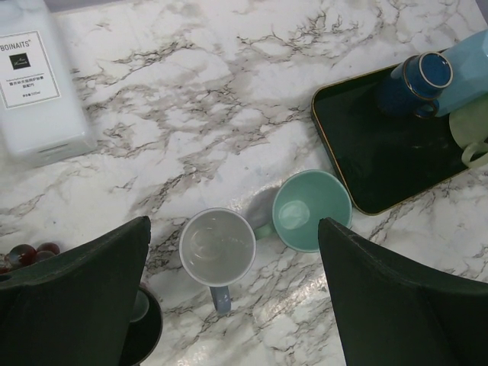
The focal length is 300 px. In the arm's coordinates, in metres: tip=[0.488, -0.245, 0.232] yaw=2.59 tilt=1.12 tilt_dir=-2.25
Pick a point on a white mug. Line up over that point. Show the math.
White mug: pixel (217, 245)
Going straight down, the gripper lands at: (197, 241)
Error right in the image: about 0.021 m
Error up in the image: about -0.005 m
Image right, in the arm's axes = (cos(yaw), sin(yaw)) = (cos(2.59), sin(2.59)) = (-0.852, 0.524)
Image up, in the arm's axes = (-sin(yaw), cos(yaw)) = (-0.524, -0.852)
Move = error right * image right + error up * image up = 0.021 * (-0.852, 0.524) + (-0.005) * (-0.524, -0.852) = (-0.015, 0.015) m
Goal = tip + move = (0.488, -0.245) + (-0.015, 0.015) = (0.473, -0.230) m
Length of the move = sqrt((-0.015)^2 + 0.015^2) = 0.021 m
Lined up before moving (within 0.02 m)? 0.021 >= 0.02, so no
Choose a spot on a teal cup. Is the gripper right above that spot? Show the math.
Teal cup: pixel (312, 210)
Going straight down, the gripper lands at: (197, 241)
Error right in the image: about 0.140 m
Error up in the image: about 0.039 m
Image right, in the arm's axes = (cos(yaw), sin(yaw)) = (cos(2.59), sin(2.59)) = (-0.852, 0.524)
Image up, in the arm's axes = (-sin(yaw), cos(yaw)) = (-0.524, -0.852)
Move = error right * image right + error up * image up = 0.140 * (-0.852, 0.524) + 0.039 * (-0.524, -0.852) = (-0.140, 0.040) m
Goal = tip + move = (0.488, -0.245) + (-0.140, 0.040) = (0.348, -0.205) m
Length of the move = sqrt((-0.140)^2 + 0.040^2) = 0.146 m
Lined up (within 0.02 m)? 0.146 >= 0.02, so no
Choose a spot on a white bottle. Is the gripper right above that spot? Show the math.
White bottle: pixel (38, 85)
Going straight down, the gripper lands at: (197, 241)
Error right in the image: about -0.163 m
Error up in the image: about 0.147 m
Image right, in the arm's axes = (cos(yaw), sin(yaw)) = (cos(2.59), sin(2.59)) = (-0.852, 0.524)
Image up, in the arm's axes = (-sin(yaw), cos(yaw)) = (-0.524, -0.852)
Move = error right * image right + error up * image up = -0.163 * (-0.852, 0.524) + 0.147 * (-0.524, -0.852) = (0.062, -0.211) m
Goal = tip + move = (0.488, -0.245) + (0.062, -0.211) = (0.550, -0.456) m
Length of the move = sqrt(0.062^2 + (-0.211)^2) = 0.220 m
Lined up (within 0.02 m)? 0.220 >= 0.02, so no
